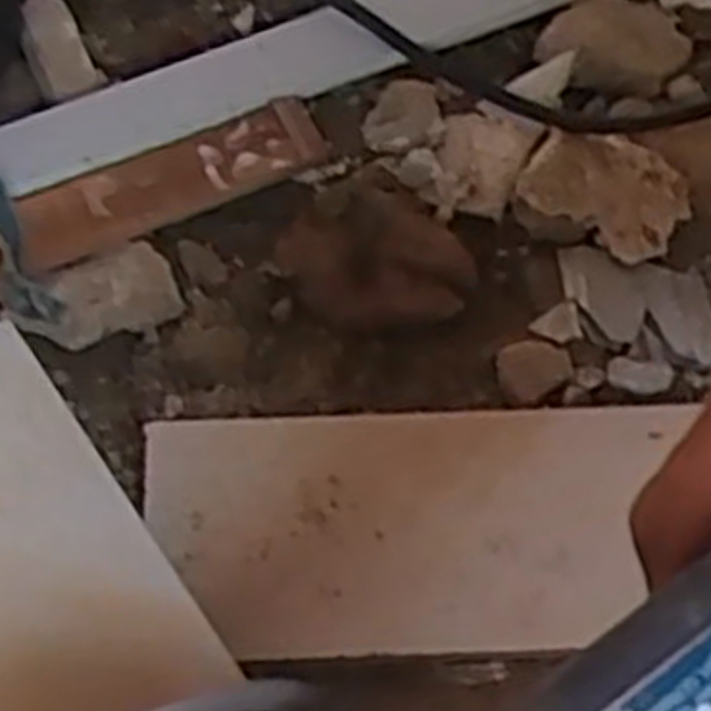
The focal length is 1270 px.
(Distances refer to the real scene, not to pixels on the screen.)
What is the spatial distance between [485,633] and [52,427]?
136 mm

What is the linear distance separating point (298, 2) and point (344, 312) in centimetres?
14.0

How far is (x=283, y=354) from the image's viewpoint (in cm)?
41.5

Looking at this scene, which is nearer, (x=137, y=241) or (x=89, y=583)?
(x=89, y=583)

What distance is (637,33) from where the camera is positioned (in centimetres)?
49.5

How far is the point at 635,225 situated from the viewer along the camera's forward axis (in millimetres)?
432

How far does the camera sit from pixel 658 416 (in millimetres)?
391

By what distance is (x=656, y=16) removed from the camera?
506 millimetres

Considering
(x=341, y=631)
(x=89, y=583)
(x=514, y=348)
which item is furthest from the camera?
(x=514, y=348)

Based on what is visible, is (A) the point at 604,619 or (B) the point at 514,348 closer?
(A) the point at 604,619

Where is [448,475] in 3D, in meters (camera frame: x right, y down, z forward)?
(0.028, 0.036, 0.382)

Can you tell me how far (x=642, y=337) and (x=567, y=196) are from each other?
0.053m

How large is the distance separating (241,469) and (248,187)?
0.368ft

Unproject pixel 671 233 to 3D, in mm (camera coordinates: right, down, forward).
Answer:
(109, -42, 440)

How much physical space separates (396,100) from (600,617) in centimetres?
19.7

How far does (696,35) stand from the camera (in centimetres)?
50.7

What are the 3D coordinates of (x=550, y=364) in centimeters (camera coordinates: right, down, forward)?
(6.2, 0.3, 40.9)

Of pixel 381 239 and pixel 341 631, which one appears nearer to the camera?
pixel 341 631

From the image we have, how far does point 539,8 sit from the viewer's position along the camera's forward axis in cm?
49.0

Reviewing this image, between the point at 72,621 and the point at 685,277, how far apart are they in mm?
259

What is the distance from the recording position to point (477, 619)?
36.0 cm

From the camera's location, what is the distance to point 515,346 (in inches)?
16.19

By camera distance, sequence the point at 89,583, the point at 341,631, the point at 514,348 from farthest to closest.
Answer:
the point at 514,348
the point at 341,631
the point at 89,583
